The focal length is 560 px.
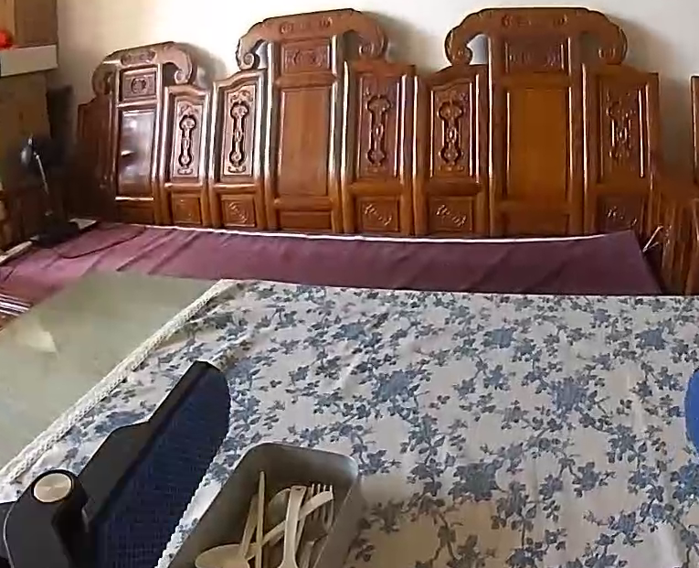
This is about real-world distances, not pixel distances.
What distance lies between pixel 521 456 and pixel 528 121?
1.140m

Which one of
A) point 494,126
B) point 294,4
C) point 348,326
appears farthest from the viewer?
point 294,4

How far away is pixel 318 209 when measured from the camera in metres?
1.736

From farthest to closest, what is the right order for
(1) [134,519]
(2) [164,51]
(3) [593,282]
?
(2) [164,51]
(3) [593,282]
(1) [134,519]

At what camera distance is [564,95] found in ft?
4.645

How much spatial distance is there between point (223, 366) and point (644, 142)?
4.060 feet

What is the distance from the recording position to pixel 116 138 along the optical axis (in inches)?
79.04

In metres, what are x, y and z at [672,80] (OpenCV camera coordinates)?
(0.911, -0.570, 1.336)

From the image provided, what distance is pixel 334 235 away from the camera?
5.495 ft

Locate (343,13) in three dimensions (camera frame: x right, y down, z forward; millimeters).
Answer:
(-43, -818, 1584)

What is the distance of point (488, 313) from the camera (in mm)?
897

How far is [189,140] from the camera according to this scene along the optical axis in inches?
74.03

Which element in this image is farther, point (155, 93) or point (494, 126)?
point (155, 93)

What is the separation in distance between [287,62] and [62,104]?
1.110 meters

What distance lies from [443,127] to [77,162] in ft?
4.912

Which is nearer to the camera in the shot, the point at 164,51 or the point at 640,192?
the point at 640,192

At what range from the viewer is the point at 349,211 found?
66.95 inches

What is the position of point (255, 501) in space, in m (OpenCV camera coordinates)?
(-0.105, 0.227, 0.555)

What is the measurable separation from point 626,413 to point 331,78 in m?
1.364

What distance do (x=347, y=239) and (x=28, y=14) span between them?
1.680m

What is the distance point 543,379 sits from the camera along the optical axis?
712 mm

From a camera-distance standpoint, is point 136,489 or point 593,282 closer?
point 136,489

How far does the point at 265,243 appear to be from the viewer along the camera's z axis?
1.666m
